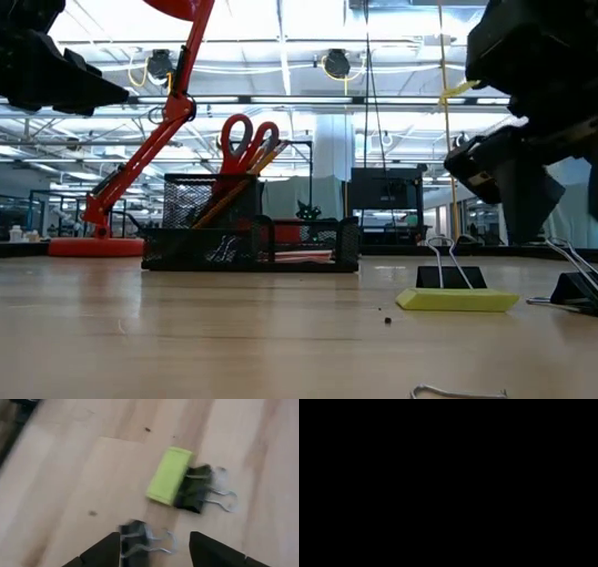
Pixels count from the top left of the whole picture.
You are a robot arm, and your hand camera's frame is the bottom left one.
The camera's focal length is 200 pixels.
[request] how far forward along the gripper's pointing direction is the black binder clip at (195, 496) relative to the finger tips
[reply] 0.036 m
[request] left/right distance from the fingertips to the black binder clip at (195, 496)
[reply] right by 0.031 m
